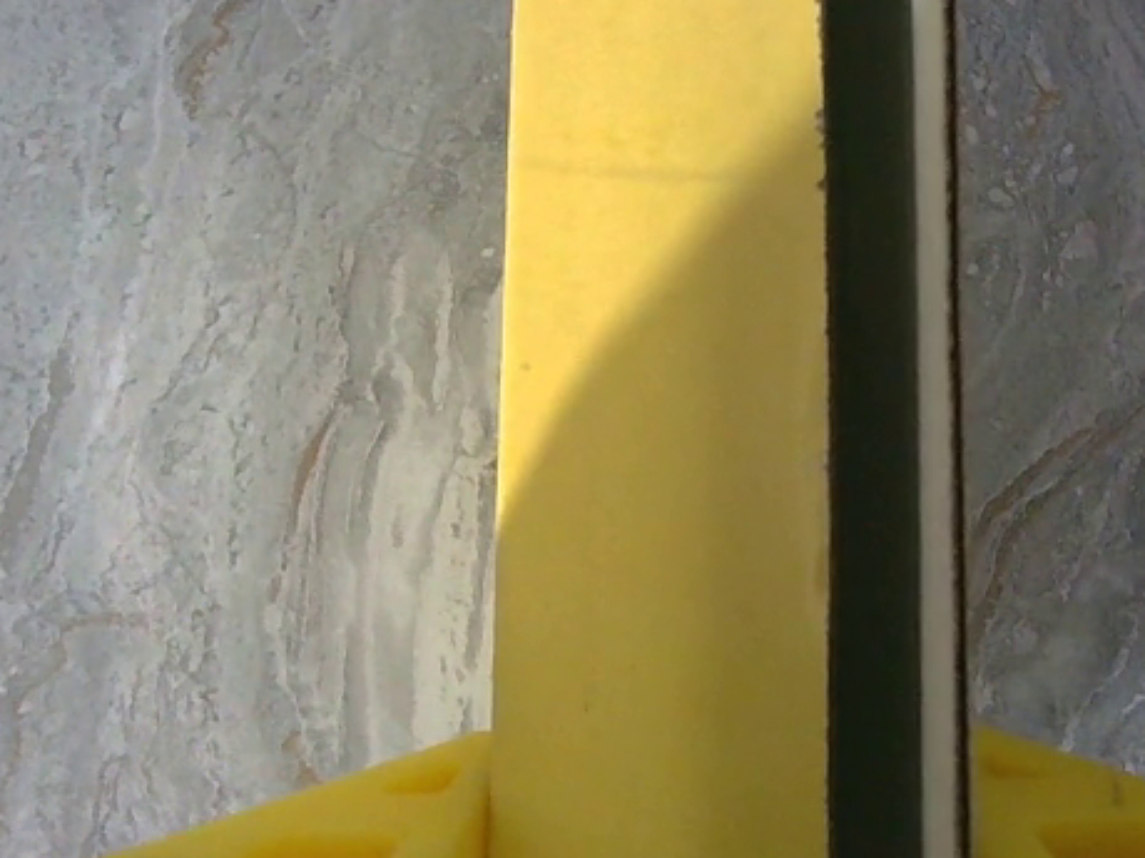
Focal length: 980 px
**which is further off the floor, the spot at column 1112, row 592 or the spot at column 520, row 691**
the spot at column 520, row 691

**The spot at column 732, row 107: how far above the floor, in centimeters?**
about 14.1 cm

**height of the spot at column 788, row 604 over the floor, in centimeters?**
about 14.2 cm

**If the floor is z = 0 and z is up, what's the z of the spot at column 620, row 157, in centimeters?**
about 13.8 cm

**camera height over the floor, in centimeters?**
about 21.0 cm

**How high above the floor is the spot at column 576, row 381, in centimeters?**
about 13.7 cm

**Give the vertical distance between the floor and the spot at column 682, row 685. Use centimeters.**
about 14.0 cm

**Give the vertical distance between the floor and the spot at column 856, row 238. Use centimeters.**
about 14.3 cm

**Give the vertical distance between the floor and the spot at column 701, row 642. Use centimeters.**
about 14.0 cm

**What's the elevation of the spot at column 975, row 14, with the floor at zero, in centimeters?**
about 0.0 cm

